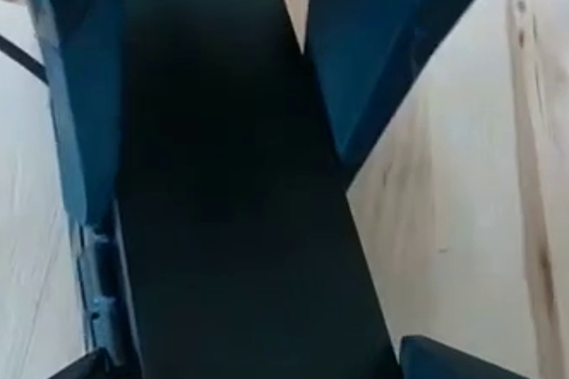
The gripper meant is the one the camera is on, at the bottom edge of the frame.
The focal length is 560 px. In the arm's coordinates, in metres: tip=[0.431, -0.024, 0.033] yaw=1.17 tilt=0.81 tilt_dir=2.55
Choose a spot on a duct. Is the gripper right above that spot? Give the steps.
Duct: at (235, 297)
Where the gripper would land: (255, 362)
Gap right in the image ≈ -0.007 m
Gap up in the image ≈ 0.008 m
Image right, in the arm's axes = (cos(yaw), sin(yaw)) = (cos(1.17), sin(1.17)) = (0.390, 0.921)
Image up, in the arm's axes = (-sin(yaw), cos(yaw)) = (-0.921, 0.390)
Move = gap right × image right + gap up × image up = -0.007 × (0.390, 0.921) + 0.008 × (-0.921, 0.390) = (-0.010, -0.003) m
Target = tip + move = (0.431, -0.024) + (-0.010, -0.003) = (0.421, -0.027) m
Length of the move = √((-0.010)² + (-0.003)²) = 0.010 m
Lined up (within 0.02 m)? 0.010 < 0.02, so yes
